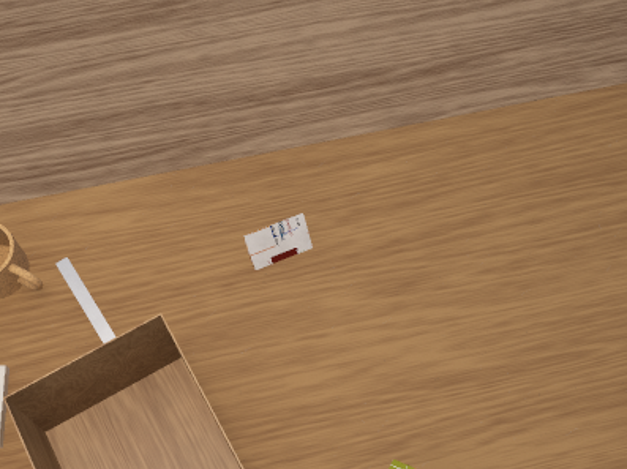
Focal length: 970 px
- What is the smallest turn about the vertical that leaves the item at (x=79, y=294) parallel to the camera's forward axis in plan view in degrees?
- 30 deg
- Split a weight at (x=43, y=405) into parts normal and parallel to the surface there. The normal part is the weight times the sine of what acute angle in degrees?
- 0 deg
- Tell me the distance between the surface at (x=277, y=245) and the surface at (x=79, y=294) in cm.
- 24 cm
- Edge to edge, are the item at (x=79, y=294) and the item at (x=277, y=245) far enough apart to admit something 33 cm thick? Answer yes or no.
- no
